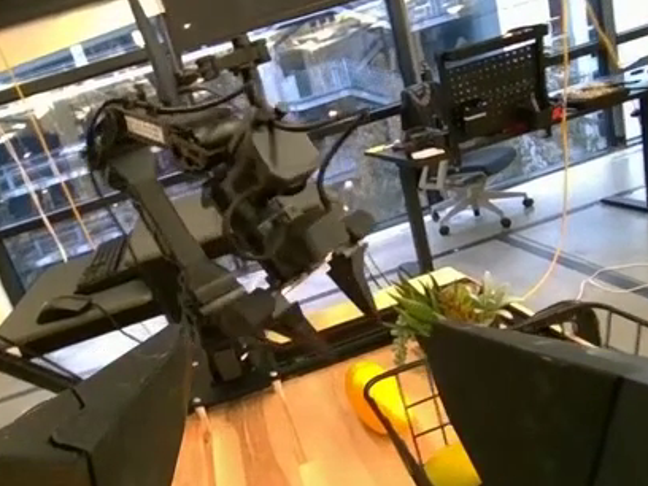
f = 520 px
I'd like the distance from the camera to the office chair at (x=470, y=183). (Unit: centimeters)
That's 361.6 centimeters.

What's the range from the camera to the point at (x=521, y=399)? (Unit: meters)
0.077 meters from the camera.

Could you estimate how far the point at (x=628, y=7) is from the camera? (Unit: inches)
The camera is 161.4 inches from the point at (x=628, y=7).

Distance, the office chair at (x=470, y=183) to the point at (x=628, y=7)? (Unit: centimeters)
That's roughly 191.2 centimeters.

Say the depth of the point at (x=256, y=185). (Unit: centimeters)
Close to 48.7 centimeters.

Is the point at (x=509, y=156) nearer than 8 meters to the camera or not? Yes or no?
Yes

